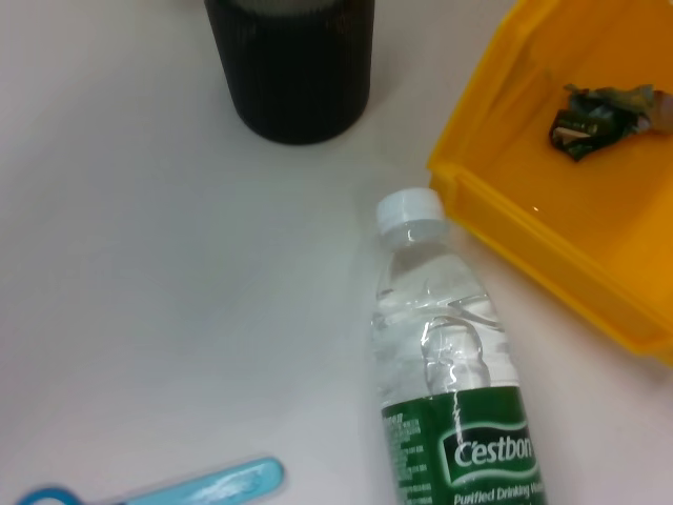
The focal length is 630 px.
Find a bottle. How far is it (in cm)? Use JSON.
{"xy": [451, 379], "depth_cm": 25.6}
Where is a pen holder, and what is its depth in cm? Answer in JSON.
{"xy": [289, 63], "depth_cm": 28.7}
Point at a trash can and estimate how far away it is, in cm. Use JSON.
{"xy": [589, 221], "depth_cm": 33.1}
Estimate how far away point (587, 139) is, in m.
0.330
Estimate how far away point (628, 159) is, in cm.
34.3
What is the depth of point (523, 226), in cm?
27.3
